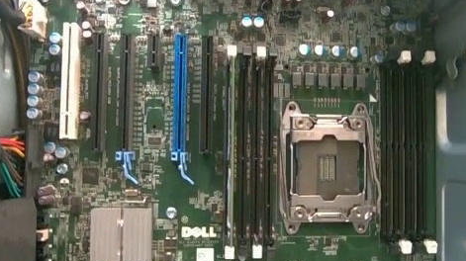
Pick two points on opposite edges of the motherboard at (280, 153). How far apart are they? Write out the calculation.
Real span: about 30.1 cm
Edge pixels: (44, 156), (432, 152)
Apparent span = sqrt((432 - 44)^2 + (156 - 152)^2) = 388 px
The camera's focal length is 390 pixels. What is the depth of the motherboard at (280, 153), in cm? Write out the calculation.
Distance from the camera = focal length * real span / apparent span = 390 * 30.1 / 388 = 30.3 cm
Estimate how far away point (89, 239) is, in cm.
29.2
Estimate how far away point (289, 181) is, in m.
0.30
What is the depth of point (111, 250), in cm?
28.5
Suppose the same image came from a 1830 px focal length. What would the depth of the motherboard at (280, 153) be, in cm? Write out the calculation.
Distance from the camera = focal length * real span / apparent span = 1830 * 30.1 / 388 = 142.0 cm
